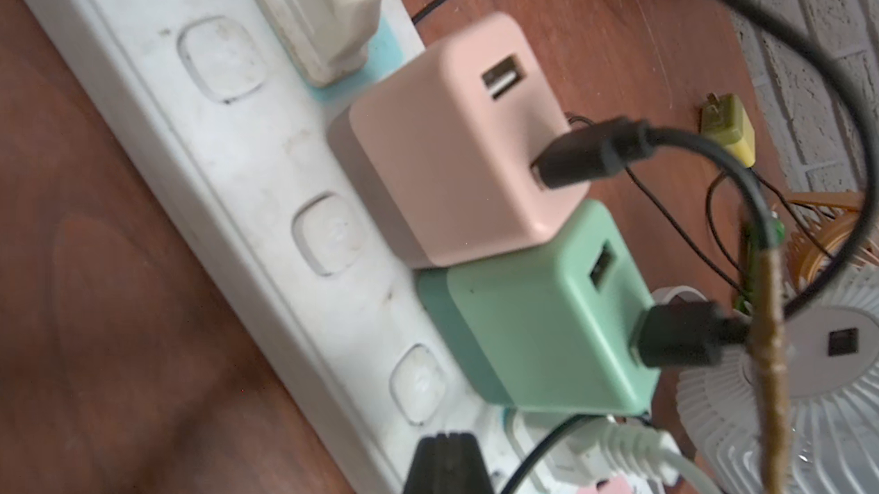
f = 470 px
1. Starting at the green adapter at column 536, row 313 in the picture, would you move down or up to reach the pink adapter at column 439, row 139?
up
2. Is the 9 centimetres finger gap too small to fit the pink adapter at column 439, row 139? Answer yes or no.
no
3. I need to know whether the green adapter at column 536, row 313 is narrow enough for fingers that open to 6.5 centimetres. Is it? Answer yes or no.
yes
